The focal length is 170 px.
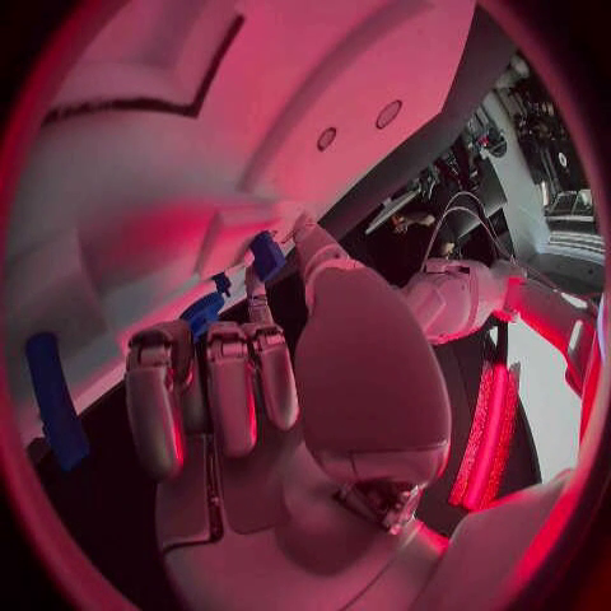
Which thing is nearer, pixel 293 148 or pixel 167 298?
pixel 293 148

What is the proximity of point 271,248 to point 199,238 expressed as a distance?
0.160 ft

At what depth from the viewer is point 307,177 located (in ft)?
0.324

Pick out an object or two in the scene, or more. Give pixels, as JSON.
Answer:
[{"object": "blue bar", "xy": [51, 401]}]

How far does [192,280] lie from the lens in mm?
120

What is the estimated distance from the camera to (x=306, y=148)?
71 mm

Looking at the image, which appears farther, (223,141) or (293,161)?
(293,161)

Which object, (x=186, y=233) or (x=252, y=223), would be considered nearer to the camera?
(x=186, y=233)

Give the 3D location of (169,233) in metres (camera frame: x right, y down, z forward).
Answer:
(-0.062, -0.027, 0.065)

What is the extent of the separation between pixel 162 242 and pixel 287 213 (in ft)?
0.288

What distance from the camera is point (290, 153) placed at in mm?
69

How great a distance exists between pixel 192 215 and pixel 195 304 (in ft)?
0.361

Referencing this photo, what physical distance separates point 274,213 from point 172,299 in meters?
0.097

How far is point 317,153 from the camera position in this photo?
0.264 ft

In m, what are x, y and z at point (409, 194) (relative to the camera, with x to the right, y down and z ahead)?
(0.859, -0.703, 1.084)

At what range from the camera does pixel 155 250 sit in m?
0.065

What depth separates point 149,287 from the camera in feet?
0.262

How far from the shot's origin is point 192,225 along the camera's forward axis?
0.074m
